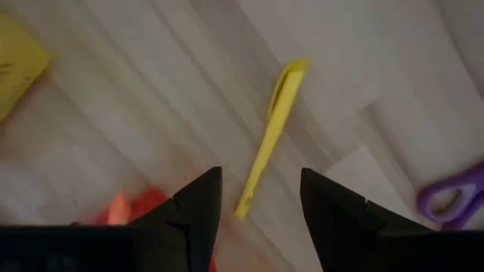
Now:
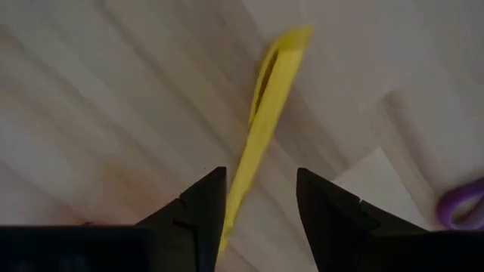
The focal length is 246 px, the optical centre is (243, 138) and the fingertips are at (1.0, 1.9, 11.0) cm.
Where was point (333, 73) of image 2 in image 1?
[327, 88]
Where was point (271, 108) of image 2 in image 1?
[281, 110]
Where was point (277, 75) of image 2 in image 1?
[286, 88]
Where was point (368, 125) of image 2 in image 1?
[355, 127]
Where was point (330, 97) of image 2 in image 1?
[326, 105]
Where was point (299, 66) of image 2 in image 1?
[301, 82]
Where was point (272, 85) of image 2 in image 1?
[283, 95]
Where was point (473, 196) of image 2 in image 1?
[449, 192]
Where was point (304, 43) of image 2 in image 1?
[305, 67]
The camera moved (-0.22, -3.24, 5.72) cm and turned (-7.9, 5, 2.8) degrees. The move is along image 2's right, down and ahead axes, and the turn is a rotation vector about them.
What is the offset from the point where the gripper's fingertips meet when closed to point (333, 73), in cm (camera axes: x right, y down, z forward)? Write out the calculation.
Match in image 1: (327, 88)
Lens distortion: small
Without the rotation = (327, 88) rotated by (7.9, -5, -2.8) degrees = (303, 50)
Shift in x = 303 - 333 = -30 px
Pixels from centre = 303 - 243 = 60 px
Depth = (focal length * move right - pixels from centre * move ahead) / shift = (246 * (-0.22) - 60 * 5.72) / (-30) = (-54.12 - 343.2) / (-30) = -397.32 / (-30) = 13.2 cm
Right of the camera = (x - centre x) * depth / focal length = (333 - 243) * 13.2 / 246 = 4.8 cm
Down from the camera = (y - centre y) * depth / focal length = (73 - 138) * 13.2 / 246 = -3.5 cm
Offset = (right, down, depth) - fingertips = (4.8, -3.5, 13.2) - (1.0, 1.9, 11.0) = (3.8, -5.4, 2.2) cm
Would closing now pinch that exact spot? no
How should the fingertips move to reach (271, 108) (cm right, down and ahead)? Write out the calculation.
Match in image 1: (281, 110)
Lens distortion: small
Without the rotation = (281, 110) rotated by (7.9, -5, -2.8) degrees = (258, 74)
Shift in y = 74 - 108 = -34 px
Pixels from centre = 74 - 138 = -64 px
Depth = (focal length * move down - pixels from centre * move ahead) / shift = (246 * (-3.24) - (-64) * 5.72) / (-34) = (-797.04 - (-366.08)) / (-34) = -430.96 / (-34) = 12.7 cm
Right of the camera = (x - centre x) * depth / focal length = (271 - 243) * 12.7 / 246 = 1.4 cm
Down from the camera = (y - centre y) * depth / focal length = (108 - 138) * 12.7 / 246 = -1.5 cm
Offset = (right, down, depth) - fingertips = (1.4, -1.5, 12.7) - (1.0, 1.9, 11.0) = (0.4, -3.4, 1.7) cm
Would closing now pinch that exact spot? no
